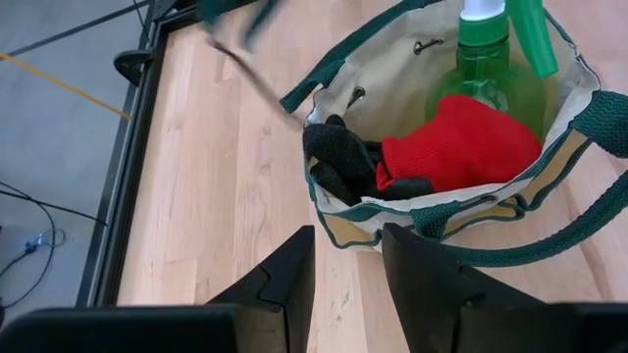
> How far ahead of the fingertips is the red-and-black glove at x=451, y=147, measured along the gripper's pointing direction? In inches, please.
3.8 in.
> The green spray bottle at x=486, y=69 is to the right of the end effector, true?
Yep.
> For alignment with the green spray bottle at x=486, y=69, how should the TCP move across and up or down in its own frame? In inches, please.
Right: 4.2 in; up: 2.1 in.
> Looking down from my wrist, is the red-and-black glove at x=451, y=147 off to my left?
Nope.
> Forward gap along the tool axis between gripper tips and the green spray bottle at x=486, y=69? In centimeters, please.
13.5 cm.
